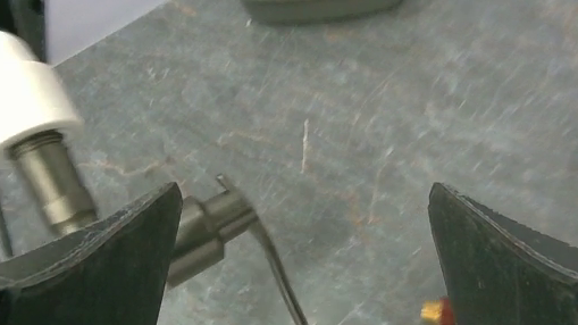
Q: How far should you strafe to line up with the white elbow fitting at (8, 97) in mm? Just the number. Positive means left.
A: 111
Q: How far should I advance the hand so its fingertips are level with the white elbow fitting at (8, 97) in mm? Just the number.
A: 37
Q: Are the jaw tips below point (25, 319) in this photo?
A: no
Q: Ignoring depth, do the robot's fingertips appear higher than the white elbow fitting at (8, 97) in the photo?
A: no
